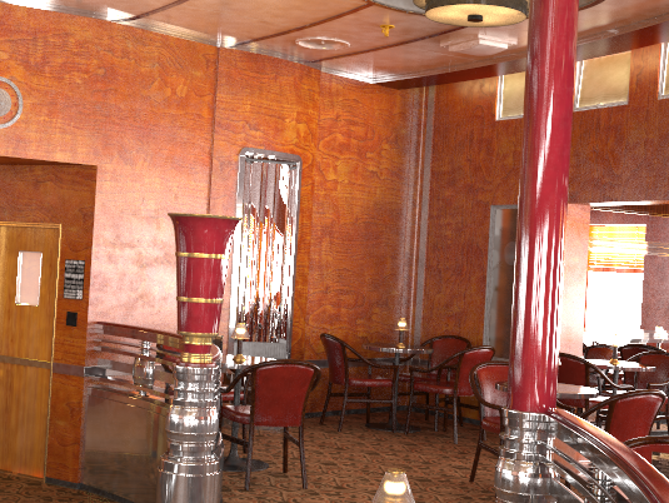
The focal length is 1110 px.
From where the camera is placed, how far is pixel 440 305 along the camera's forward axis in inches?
427

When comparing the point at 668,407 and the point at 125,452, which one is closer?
the point at 125,452

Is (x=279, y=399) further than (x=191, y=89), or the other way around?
(x=191, y=89)

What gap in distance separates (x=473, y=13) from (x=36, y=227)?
387cm

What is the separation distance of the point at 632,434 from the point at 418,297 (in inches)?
191

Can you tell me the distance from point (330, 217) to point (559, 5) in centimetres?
574

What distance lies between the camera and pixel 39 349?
342 inches

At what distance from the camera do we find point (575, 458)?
421 centimetres

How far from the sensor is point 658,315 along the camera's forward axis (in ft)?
34.0

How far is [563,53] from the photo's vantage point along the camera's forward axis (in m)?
4.64

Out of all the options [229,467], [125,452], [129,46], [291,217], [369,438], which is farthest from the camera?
[291,217]

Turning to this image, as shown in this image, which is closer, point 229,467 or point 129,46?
point 229,467

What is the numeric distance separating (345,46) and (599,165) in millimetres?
2320

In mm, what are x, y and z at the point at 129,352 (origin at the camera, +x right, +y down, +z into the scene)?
(-1500, 736, 8079)

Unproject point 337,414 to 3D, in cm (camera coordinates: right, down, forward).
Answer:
(2, 153, 1040)

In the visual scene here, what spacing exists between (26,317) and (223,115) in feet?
7.50

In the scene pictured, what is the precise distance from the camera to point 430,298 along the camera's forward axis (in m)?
10.9

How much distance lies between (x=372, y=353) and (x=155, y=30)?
12.6 feet

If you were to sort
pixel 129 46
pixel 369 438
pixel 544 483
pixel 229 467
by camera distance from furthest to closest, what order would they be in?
pixel 369 438 → pixel 129 46 → pixel 229 467 → pixel 544 483

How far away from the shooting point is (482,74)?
9770 millimetres

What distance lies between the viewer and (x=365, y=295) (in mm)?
10635

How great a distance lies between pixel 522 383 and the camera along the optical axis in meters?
4.63

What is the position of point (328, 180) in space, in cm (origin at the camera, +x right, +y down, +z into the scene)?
(-6, -65, 1021)
